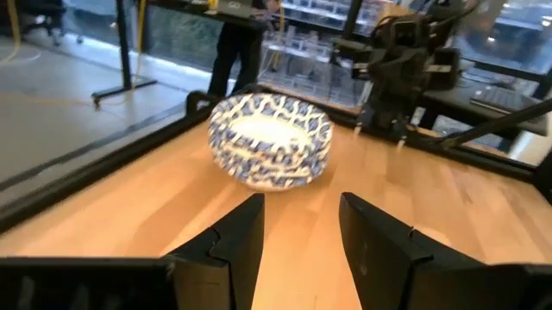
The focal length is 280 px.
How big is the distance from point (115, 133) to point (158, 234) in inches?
79.66

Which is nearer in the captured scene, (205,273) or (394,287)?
(205,273)

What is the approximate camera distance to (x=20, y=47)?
10.348 ft

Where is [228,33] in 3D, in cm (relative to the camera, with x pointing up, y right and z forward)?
(105.4, -41.9, 234.8)

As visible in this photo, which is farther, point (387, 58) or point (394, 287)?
point (387, 58)

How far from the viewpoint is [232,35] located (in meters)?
2.346

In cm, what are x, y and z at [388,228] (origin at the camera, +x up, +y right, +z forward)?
(-1.9, 2.9, 7.4)

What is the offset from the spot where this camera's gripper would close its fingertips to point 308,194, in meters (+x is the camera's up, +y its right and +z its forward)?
(-0.038, 0.037, 0.332)

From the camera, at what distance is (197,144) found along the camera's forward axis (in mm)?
508

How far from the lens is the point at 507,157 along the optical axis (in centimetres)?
67.8

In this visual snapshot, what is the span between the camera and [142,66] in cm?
327.6

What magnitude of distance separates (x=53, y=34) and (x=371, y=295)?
503.9 cm

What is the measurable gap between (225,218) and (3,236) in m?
0.337

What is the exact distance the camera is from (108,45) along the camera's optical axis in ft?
12.456

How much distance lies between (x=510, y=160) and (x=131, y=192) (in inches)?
31.64

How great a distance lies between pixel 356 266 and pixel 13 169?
2.072 metres

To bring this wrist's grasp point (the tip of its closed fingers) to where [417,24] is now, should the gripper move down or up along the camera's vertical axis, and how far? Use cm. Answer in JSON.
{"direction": "up", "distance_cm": 24.3}

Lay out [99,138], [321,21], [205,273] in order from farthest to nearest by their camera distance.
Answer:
1. [321,21]
2. [99,138]
3. [205,273]

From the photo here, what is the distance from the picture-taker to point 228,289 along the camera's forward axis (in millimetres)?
57

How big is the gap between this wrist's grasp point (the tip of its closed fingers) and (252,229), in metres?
0.038

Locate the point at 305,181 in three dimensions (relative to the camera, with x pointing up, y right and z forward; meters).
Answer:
(-0.034, 0.039, 0.400)

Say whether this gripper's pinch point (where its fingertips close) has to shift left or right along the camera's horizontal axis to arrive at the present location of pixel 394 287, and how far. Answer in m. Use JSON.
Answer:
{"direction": "right", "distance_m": 0.017}

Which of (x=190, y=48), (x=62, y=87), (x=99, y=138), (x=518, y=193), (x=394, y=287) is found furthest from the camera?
(x=190, y=48)

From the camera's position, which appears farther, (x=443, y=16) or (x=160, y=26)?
(x=160, y=26)

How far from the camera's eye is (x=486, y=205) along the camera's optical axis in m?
0.510

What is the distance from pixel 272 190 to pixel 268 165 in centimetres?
5.9

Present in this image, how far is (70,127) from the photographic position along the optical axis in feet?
6.554
